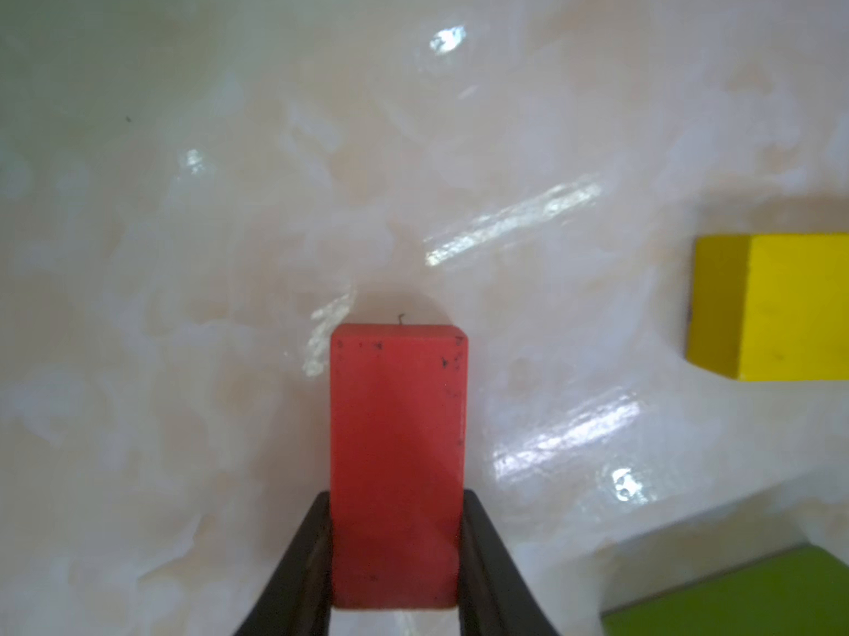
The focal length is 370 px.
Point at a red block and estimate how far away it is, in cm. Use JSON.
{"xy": [396, 366], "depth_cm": 7.6}
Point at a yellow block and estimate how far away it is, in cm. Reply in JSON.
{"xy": [807, 307], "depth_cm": 7.7}
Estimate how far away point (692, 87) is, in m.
0.086
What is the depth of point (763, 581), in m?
0.093
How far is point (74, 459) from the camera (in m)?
0.097
